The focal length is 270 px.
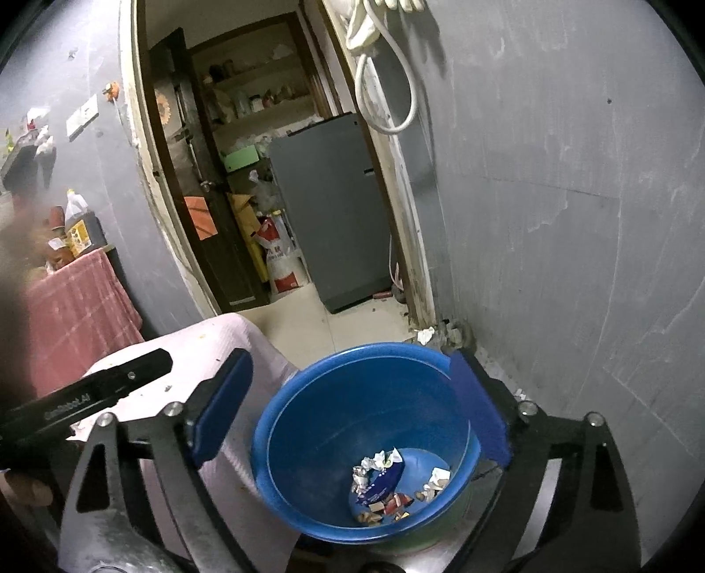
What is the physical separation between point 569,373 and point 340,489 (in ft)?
1.692

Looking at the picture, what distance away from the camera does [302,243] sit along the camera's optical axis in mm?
1140

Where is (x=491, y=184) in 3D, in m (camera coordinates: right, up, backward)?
(0.321, 0.212, -0.515)

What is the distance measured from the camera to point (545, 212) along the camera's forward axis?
385 millimetres

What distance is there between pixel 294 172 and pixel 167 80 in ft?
3.887

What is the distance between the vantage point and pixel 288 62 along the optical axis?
1.500 m

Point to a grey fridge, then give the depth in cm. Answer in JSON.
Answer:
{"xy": [331, 212], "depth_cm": 111.7}

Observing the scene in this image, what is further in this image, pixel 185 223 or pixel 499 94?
pixel 185 223

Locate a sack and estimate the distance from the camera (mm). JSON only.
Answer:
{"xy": [282, 265], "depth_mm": 1680}

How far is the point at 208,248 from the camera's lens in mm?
1478

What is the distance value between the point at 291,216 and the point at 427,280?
59.8 centimetres

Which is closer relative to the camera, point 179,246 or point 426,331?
point 179,246

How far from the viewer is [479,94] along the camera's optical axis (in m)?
0.408

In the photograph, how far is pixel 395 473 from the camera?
395 millimetres

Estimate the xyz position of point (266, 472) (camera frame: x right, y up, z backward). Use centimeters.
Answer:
(-8.8, -21.1, -23.2)

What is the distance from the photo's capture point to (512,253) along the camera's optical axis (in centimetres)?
53.0

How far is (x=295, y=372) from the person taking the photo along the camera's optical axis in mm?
476

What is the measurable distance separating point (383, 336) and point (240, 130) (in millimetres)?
1709

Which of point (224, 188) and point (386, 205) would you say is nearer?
point (386, 205)
